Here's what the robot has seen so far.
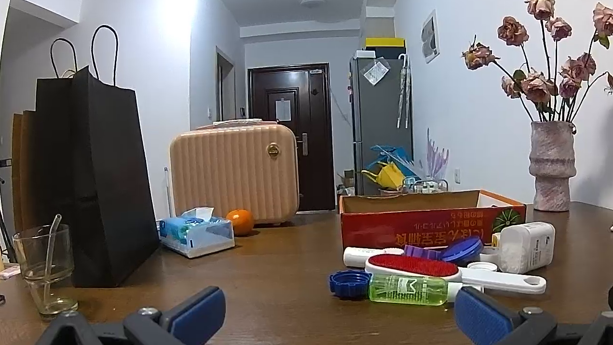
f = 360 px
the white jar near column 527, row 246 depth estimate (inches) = 17.1
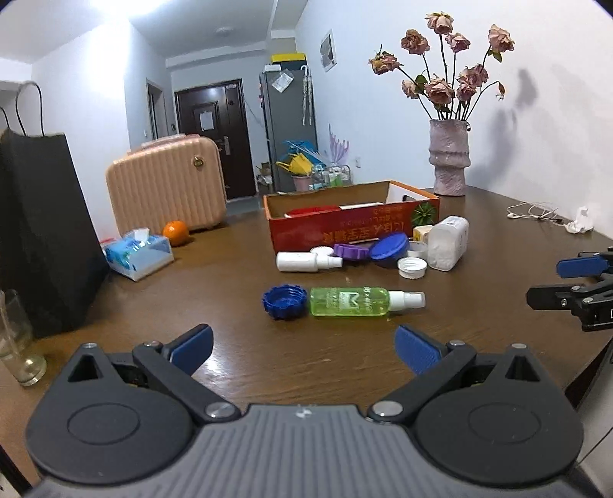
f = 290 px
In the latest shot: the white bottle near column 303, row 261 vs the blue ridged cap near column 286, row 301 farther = white bottle
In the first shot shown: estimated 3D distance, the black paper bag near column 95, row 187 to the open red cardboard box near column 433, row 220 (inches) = 20.6
